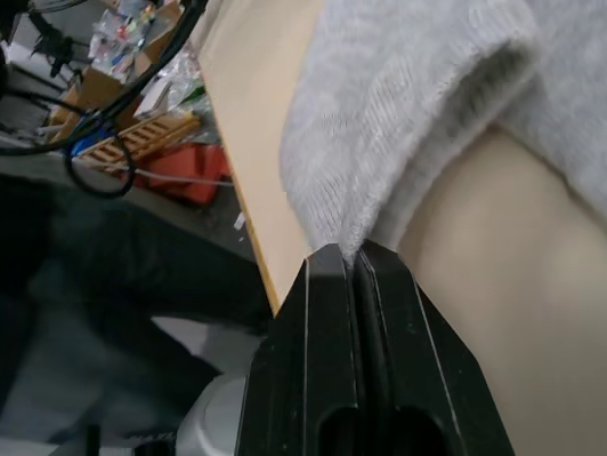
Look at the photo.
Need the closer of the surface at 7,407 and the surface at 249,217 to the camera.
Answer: surface at 249,217
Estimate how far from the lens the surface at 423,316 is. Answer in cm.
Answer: 6.8
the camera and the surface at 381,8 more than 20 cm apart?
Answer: no
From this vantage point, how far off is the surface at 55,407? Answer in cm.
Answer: 56.4
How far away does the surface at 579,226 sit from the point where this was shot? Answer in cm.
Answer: 9.3
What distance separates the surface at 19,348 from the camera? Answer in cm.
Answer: 54.7
